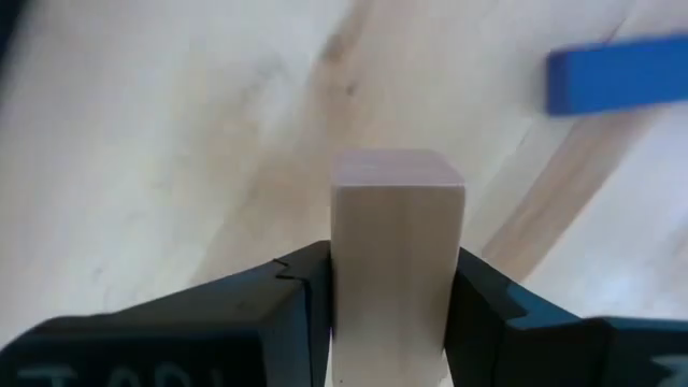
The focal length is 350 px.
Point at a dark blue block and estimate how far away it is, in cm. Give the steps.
Pixel: (625, 74)
Endpoints: (614, 43), (621, 108)
Apparent size = √((621 − 614)² + (108 − 43)²) = 65 px
Actual size ≈ 2.3 cm
Distance from the camera = focal length × actual size / apparent size = 350 × 2.3 / 65 = 12.4 cm
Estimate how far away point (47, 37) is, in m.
0.12
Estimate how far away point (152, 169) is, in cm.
13.9
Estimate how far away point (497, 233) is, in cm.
15.3
